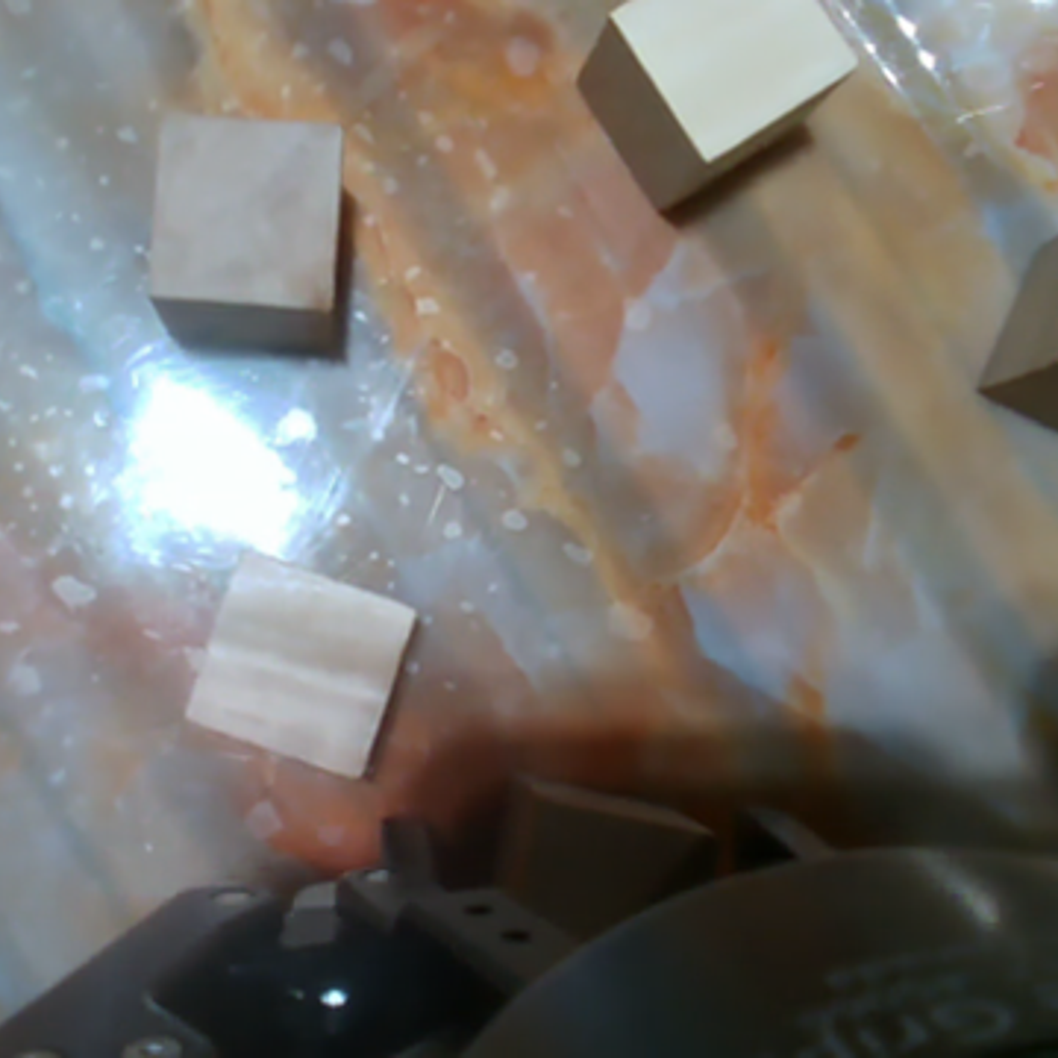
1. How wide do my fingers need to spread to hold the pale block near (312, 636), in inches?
Probably around 1.2 inches.
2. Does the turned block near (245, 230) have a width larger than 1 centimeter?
yes
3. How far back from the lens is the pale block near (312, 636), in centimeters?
The camera is 20.9 centimeters from the pale block near (312, 636).
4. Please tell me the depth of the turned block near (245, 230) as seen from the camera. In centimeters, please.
21.1 centimeters or so.
